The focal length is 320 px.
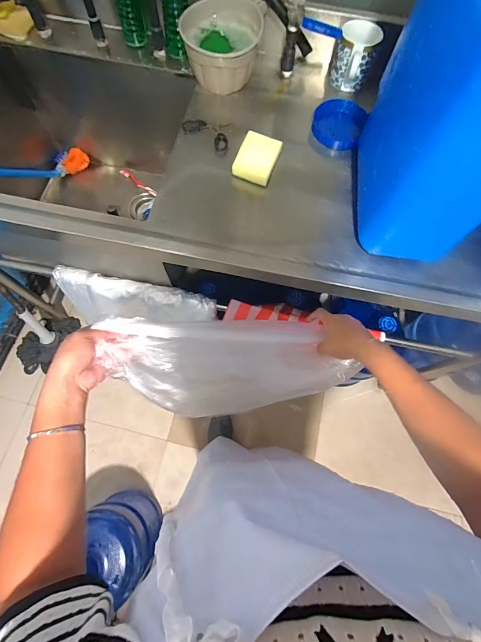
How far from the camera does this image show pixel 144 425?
1333 mm

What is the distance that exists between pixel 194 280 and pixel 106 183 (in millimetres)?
507

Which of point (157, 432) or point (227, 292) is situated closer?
point (227, 292)

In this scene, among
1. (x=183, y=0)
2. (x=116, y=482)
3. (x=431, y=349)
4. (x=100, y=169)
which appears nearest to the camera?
(x=183, y=0)

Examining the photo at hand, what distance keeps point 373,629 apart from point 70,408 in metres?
0.359

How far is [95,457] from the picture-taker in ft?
4.569

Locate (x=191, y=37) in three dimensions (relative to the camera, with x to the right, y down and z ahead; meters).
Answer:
(-0.108, -0.630, 0.717)

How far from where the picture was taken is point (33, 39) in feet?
2.662

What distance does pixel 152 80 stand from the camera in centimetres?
94.4

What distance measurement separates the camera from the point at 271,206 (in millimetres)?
691

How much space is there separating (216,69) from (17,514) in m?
0.853

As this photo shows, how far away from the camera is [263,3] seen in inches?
27.33

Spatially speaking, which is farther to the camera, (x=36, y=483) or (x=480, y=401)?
(x=480, y=401)

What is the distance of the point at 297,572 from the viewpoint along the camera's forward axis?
0.616 ft

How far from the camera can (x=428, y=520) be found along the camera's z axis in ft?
0.894

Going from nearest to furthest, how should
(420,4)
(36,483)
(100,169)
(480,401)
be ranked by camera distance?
(36,483), (420,4), (100,169), (480,401)

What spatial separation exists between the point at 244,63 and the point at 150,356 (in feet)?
2.171

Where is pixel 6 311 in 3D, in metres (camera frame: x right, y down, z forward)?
(-1.040, -0.043, 1.425)

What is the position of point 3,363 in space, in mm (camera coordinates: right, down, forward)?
(-1030, 184, 1397)

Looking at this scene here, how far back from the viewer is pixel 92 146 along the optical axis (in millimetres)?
1092

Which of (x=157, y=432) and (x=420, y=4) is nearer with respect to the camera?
(x=420, y=4)

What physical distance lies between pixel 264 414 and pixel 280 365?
3.070 ft

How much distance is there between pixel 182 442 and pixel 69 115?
4.058ft
